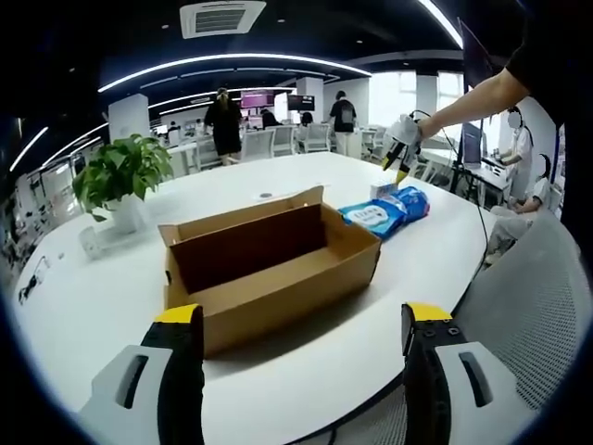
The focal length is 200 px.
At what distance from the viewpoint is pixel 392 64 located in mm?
3639

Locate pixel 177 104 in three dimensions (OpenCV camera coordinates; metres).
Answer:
(-4.079, -3.733, 4.510)

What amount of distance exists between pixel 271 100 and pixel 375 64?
3.587 m

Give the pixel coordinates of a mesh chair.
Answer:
(529, 297)

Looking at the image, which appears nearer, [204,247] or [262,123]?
[204,247]

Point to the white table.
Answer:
[84, 306]

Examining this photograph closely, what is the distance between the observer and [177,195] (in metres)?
0.698

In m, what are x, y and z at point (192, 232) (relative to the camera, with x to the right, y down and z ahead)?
(-0.254, 0.028, 0.395)

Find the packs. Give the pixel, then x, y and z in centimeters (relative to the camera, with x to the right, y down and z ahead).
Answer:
[387, 209], at (21.4, -2.6, 46.6)

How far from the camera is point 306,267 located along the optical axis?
343mm

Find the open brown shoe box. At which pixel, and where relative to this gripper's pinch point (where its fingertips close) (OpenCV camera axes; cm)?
[269, 269], offset (-5.9, 3.8, 21.5)

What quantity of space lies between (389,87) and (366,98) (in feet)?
2.956

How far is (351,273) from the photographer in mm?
250

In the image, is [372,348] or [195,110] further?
[195,110]

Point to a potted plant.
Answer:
(125, 176)

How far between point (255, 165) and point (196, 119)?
6.087m

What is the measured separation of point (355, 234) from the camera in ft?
1.006

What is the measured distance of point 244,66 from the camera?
157.02 inches

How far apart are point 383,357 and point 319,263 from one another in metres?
0.201

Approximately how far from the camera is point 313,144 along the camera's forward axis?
3.387 m

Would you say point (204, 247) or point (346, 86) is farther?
point (346, 86)

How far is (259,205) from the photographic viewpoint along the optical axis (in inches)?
18.71
